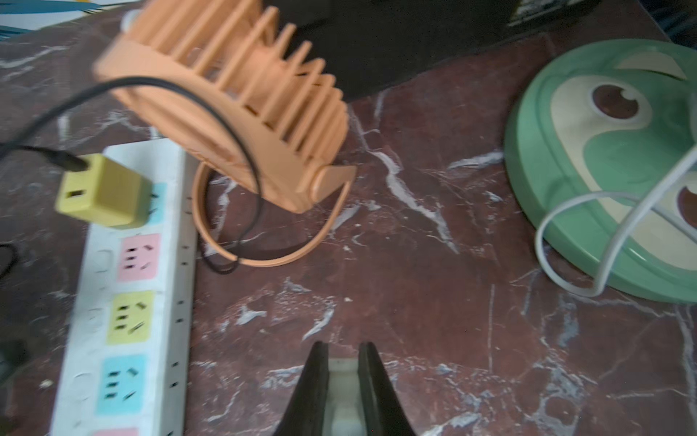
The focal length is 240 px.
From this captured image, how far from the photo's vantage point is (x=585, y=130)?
196mm

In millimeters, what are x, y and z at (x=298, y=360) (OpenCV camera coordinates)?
(-36, 109, 197)

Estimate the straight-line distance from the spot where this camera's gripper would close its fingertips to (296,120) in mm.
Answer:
104

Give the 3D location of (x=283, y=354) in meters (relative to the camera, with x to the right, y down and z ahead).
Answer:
(-0.048, 0.105, 0.198)

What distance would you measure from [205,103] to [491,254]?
0.223m

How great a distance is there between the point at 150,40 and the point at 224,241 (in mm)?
157

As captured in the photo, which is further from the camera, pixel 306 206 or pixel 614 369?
pixel 614 369

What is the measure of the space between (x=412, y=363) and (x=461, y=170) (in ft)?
0.529

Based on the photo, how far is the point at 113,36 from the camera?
0.311 meters

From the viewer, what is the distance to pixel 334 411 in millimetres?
72

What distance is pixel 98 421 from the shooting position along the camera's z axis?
168 millimetres

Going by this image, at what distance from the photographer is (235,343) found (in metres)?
0.203

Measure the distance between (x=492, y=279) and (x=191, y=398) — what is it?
0.259 metres

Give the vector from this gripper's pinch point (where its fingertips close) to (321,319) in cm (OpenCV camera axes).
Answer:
(-1.9, 3.0, 10.8)

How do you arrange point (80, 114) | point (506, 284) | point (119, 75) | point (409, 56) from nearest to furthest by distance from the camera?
point (119, 75) < point (506, 284) < point (409, 56) < point (80, 114)

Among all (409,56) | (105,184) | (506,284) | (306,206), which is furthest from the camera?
(409,56)

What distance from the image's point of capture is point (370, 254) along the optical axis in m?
0.214

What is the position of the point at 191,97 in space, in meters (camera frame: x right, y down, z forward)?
(-0.060, -0.043, 0.096)

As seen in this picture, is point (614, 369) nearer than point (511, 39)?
Yes

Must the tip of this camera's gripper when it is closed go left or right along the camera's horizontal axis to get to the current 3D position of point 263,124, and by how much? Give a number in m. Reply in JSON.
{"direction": "left", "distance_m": 0.037}

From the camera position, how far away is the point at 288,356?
19.8 centimetres

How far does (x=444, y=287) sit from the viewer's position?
0.202m

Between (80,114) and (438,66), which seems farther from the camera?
(80,114)

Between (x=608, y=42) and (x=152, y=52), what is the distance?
0.359m

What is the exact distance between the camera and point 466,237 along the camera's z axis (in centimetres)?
21.2

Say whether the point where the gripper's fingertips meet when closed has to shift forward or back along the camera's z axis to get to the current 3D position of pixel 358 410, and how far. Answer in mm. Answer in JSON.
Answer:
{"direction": "back", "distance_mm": 23}

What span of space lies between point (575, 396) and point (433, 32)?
28.3 centimetres
